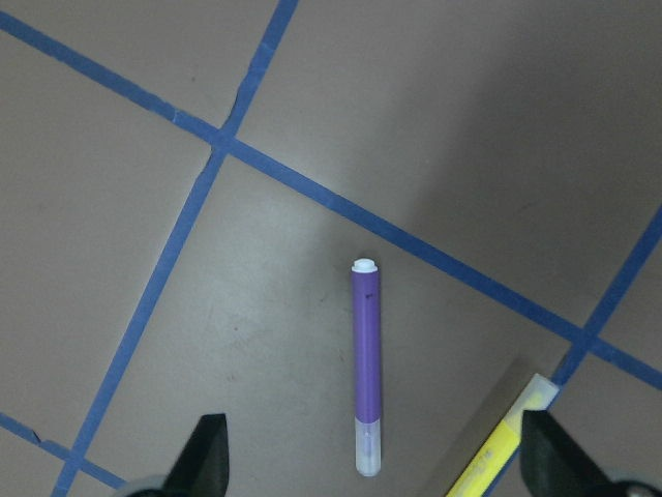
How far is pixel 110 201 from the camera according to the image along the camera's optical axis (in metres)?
0.290

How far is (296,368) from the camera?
11.81 inches

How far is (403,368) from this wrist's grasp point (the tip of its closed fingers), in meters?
0.138

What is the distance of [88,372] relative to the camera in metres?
0.312

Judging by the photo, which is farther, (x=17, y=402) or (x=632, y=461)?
(x=17, y=402)

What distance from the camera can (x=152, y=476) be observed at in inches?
12.66

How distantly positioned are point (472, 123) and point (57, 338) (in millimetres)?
288

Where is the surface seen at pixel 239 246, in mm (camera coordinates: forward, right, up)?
(289, -57, 2)

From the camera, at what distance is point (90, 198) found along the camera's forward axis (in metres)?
0.291

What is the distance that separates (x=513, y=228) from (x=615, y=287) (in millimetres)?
69

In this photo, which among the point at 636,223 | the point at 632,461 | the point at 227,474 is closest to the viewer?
the point at 227,474

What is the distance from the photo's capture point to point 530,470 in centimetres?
13.9

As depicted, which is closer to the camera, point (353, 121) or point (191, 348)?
point (353, 121)

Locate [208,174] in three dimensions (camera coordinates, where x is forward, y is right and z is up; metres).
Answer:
(0.283, -0.074, 0.045)

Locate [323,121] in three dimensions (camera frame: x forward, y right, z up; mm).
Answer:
(273, -6, 73)

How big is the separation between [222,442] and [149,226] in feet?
0.605

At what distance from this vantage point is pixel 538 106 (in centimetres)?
26.3

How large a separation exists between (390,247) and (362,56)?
10.8 cm

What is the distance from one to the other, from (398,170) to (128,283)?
179 millimetres

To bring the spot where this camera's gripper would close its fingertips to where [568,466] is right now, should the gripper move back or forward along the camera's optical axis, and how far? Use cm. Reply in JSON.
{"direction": "back", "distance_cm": 4.5}

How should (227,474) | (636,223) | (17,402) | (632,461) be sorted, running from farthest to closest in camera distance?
(17,402)
(632,461)
(636,223)
(227,474)

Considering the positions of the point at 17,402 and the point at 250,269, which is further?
the point at 17,402

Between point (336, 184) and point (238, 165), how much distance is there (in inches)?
2.31

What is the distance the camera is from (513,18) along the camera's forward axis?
256mm

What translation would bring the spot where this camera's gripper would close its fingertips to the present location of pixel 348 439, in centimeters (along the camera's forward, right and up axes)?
(14.5, -0.3, -6.3)

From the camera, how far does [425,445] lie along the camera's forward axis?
0.991ft

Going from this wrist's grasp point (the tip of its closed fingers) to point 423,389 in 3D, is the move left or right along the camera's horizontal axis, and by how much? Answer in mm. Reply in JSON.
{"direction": "right", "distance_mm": 43}
